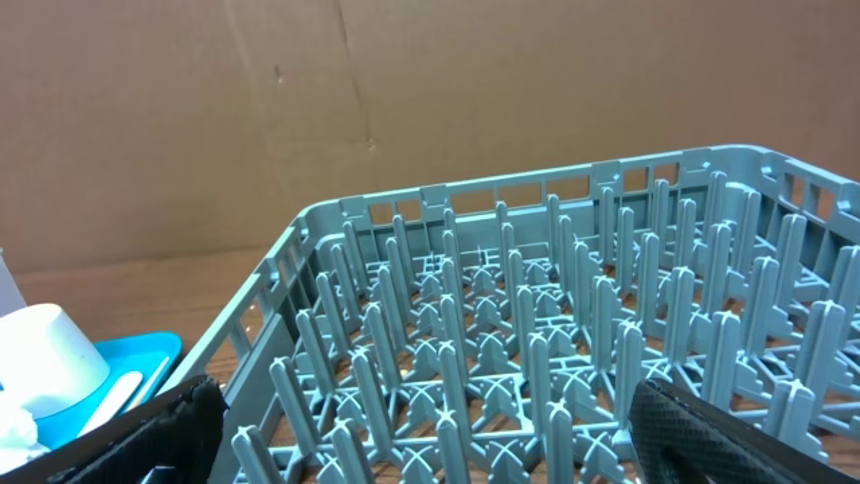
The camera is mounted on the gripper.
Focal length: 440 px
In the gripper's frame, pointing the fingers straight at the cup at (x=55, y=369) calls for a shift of 33.1 centimeters to the left and 19.2 centimeters down.
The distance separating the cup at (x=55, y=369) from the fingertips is 44.5 centimeters.
